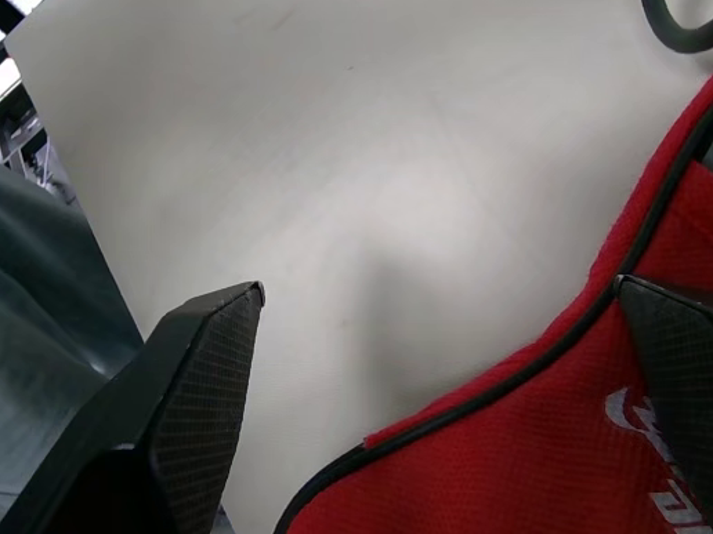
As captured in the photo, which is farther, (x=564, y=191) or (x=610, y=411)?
(x=564, y=191)

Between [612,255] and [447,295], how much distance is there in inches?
1.77

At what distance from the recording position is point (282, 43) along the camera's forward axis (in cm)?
23.8

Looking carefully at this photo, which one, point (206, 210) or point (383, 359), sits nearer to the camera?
point (383, 359)

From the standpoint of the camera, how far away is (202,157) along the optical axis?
22.5 cm

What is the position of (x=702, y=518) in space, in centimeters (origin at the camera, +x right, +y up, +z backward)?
(5.6, -4.1, -8.6)

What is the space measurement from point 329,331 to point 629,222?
0.083 m

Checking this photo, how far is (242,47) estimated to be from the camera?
0.253 metres

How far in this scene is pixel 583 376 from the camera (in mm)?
102

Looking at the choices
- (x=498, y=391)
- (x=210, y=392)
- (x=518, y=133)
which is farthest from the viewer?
(x=518, y=133)

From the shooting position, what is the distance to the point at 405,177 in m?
0.169

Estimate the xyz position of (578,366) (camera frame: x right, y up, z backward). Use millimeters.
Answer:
(42, -19, -103)

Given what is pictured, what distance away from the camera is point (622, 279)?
0.099 meters

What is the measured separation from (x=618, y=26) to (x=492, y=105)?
4.2cm

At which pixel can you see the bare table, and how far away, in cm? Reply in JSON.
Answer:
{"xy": [359, 126], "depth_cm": 19.0}

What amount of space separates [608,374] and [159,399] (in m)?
0.078

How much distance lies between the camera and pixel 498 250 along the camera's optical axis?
0.142 metres

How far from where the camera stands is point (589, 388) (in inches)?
3.95
